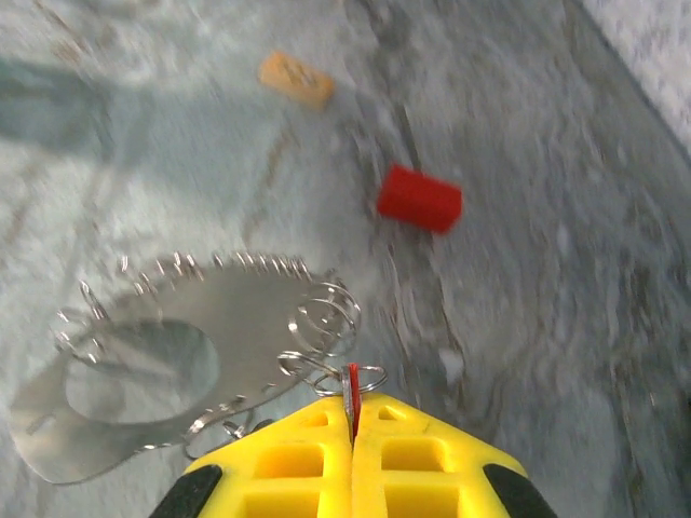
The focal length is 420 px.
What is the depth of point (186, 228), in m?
0.283
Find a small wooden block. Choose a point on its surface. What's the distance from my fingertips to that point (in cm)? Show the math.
Where the fingertips would meet: at (351, 419), depth ≈ 9.3 cm
Small wooden block: at (284, 72), depth ≈ 36.4 cm
Forward = object depth - fingertip depth = 36.4 - 9.3 = 27.1 cm
Right of the fingertips ≈ -5.5 cm
Down from the fingertips ≈ -19.7 cm
Distance = √(forward² + right² + down²) = √(27.1² + (-5.5)² + (-19.7)²) = 34.0 cm
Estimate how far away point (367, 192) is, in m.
0.343
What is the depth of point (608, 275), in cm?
37.8
